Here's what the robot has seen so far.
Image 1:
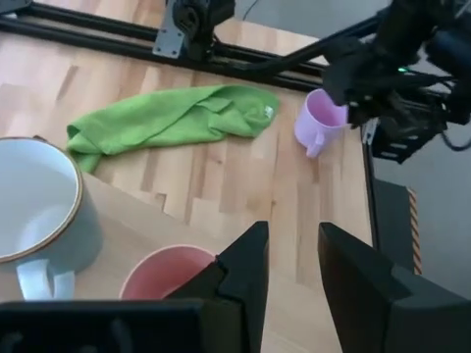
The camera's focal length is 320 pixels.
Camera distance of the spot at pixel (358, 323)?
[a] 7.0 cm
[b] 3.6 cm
a
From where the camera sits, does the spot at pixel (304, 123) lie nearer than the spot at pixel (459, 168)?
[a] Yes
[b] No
a
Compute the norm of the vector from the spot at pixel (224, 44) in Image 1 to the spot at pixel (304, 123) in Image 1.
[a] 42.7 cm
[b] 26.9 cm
b
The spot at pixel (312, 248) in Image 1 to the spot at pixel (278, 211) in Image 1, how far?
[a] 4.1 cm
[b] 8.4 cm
b
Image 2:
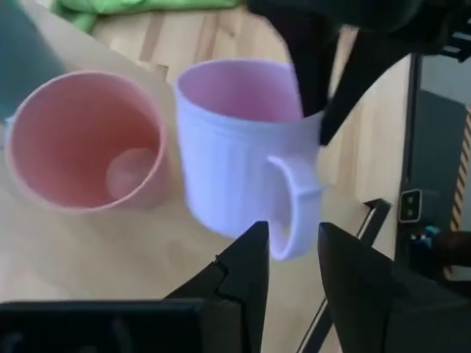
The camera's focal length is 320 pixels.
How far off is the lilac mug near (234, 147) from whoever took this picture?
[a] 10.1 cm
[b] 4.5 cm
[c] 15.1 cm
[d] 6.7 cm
c
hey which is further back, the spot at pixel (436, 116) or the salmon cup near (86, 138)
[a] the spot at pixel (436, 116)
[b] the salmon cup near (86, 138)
a
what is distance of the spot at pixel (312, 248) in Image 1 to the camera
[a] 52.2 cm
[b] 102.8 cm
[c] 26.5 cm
a
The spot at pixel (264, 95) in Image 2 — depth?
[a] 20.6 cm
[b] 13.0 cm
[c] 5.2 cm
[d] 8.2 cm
a
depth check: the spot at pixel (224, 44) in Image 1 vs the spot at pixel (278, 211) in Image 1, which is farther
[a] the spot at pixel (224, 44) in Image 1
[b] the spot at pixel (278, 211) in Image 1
a
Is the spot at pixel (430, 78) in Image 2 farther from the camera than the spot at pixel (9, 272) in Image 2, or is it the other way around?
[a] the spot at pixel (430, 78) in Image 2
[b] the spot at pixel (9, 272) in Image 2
a
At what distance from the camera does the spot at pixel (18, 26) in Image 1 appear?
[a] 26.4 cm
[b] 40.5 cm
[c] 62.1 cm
c
